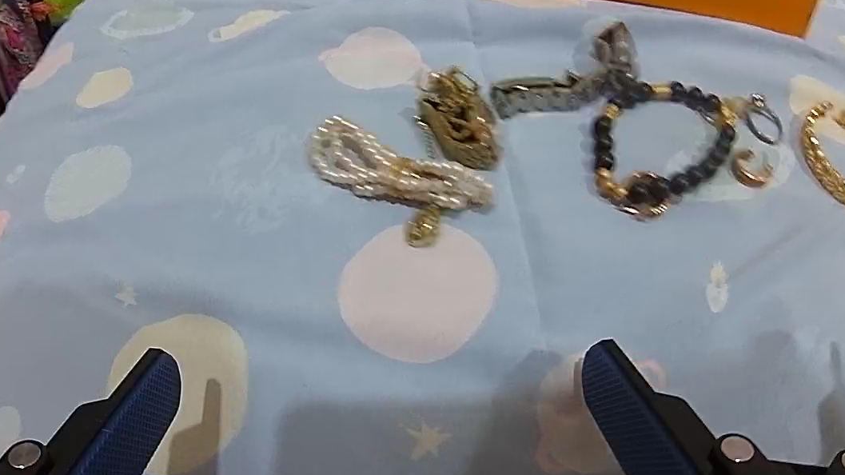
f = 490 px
Prompt: In the wrist camera image, which vertical direction is the gold earring at (751, 169) from the silver watch at (569, 85)? Reply with down or up. Format: JSON
Response: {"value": "down"}

Prompt: If the gripper fingers can only open to 4 cm, is the gold watch at (457, 129) narrow enough to fit between them? Format: JSON
Response: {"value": true}

Prompt: The silver watch at (569, 85): which way does the gold earring at (751, 169) have to move to get there, right or left? Format: JSON
Response: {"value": "left"}

Prompt: In camera-relative terms, what left/right, up/down and forward/back movement carries the gold watch at (457, 129) to the position of the silver watch at (569, 85)? Answer in cm. No need to be exact. Count right and down and forward as positive. Format: JSON
Response: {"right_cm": 5, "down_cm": -2, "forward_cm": 1}

